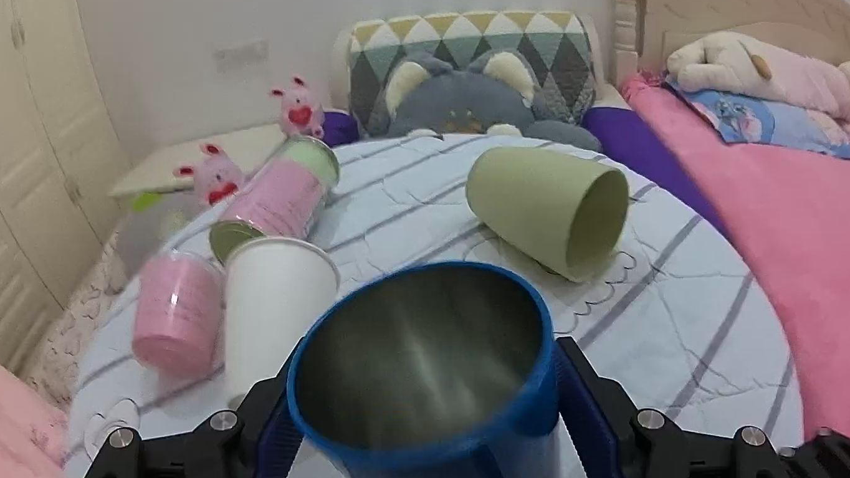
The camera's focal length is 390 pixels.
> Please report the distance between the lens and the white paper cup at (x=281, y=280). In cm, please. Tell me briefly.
It's roughly 19.2 cm from the lens.
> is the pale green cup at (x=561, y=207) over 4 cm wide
yes
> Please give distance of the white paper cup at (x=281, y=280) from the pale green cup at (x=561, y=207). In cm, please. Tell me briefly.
approx 16.2 cm
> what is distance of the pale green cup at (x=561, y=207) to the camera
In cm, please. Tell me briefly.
Depth: 21.4 cm.
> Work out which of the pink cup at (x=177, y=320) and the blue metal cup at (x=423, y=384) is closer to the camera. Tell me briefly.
the blue metal cup
